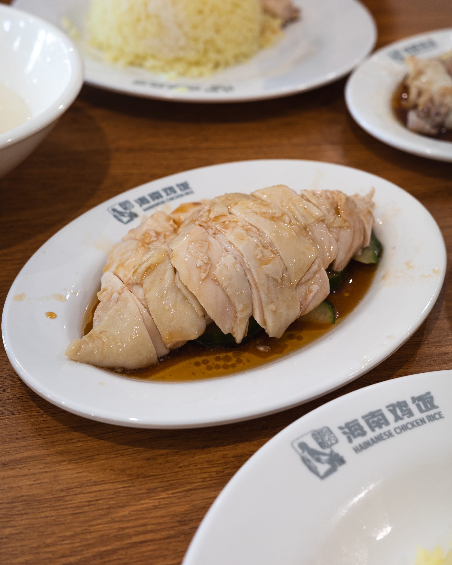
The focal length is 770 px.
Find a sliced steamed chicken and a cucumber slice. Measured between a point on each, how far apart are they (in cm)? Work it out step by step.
Sliced steamed chicken: at (222, 271), depth ≈ 37.7 cm
Cucumber slice: at (226, 338), depth ≈ 40.0 cm
Difference in the image plane ≈ 3.5 cm
Depth difference = 40.0 - 37.7 = 2.3 cm
Distance = √(difference in the image plane² + depth difference²) = √(3.5² + 2.3²) = 4.2 cm
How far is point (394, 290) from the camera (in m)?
0.40
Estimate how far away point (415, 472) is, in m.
0.33
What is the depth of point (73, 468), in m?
0.35
